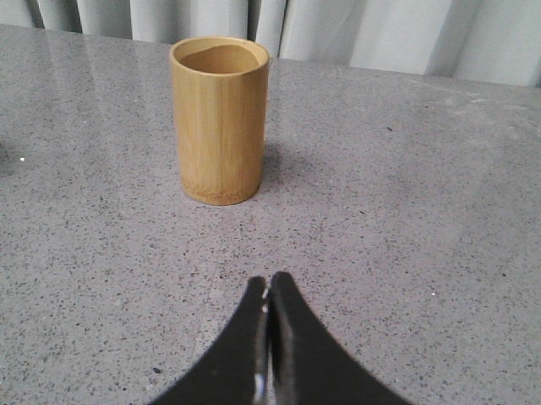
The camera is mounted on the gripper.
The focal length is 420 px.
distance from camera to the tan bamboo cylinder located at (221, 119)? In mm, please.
329 mm
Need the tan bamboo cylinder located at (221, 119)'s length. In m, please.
0.151 m
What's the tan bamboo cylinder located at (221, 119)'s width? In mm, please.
76 mm
